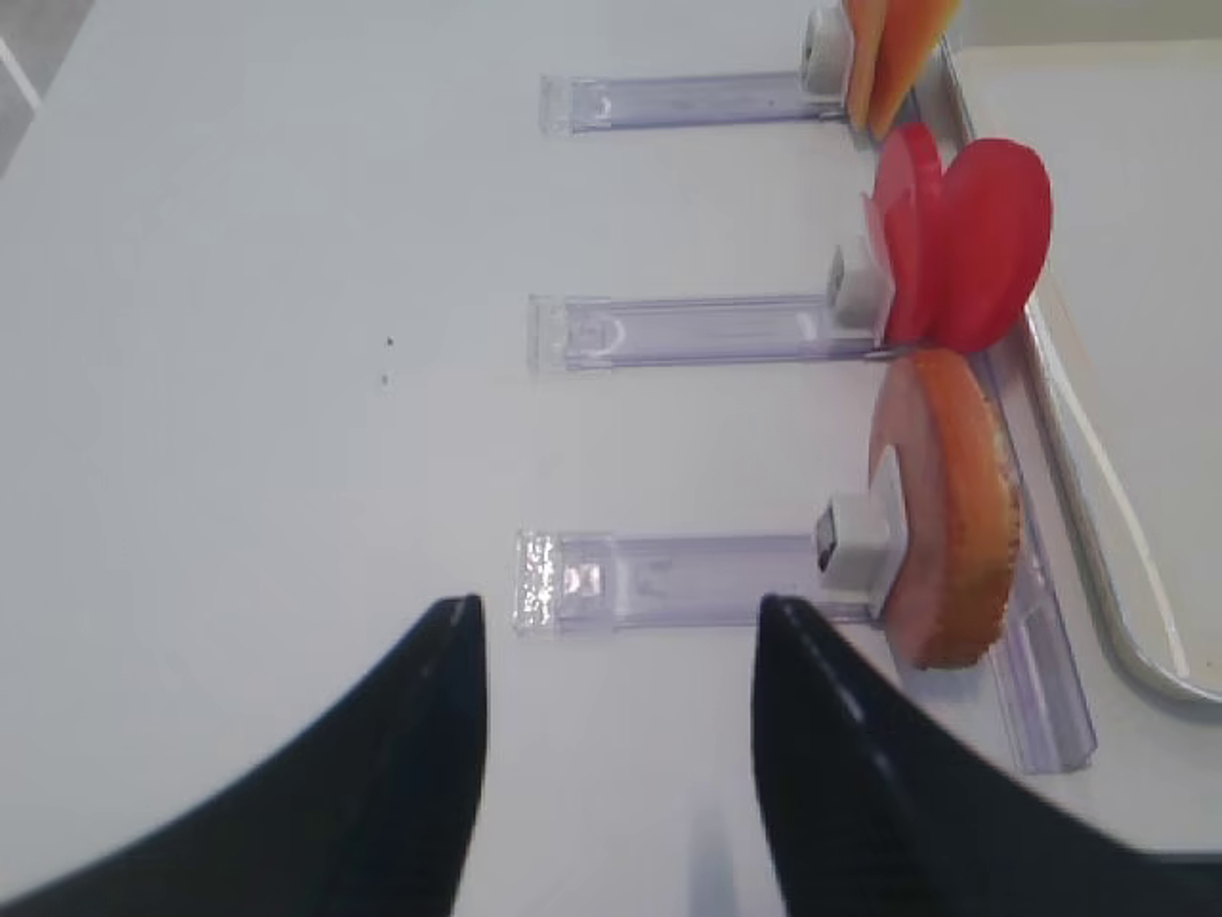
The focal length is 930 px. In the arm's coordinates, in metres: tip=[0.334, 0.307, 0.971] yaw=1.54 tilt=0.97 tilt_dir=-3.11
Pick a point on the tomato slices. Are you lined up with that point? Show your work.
Tomato slices: pixel (963, 239)
Spot straight below the gripper: (672, 877)
Offset right in the picture ≈ 0.118 m
Offset up in the picture ≈ 0.200 m
Picture right, in the arm's axes = (cos(yaw), sin(yaw)) = (cos(1.54), sin(1.54)) = (0.031, 1.000)
Picture up, in the arm's axes = (-sin(yaw), cos(yaw)) = (-1.000, 0.031)
Move = offset right × picture right + offset up × picture up = 0.118 × (0.031, 1.000) + 0.200 × (-1.000, 0.031) = (-0.196, 0.124) m
New position = tip + move = (0.334, 0.307) + (-0.196, 0.124) = (0.138, 0.431) m
Length of the move = √((-0.196)² + 0.124²) = 0.232 m
Lined up (within 0.02 m)? 0.232 ≥ 0.02, so no
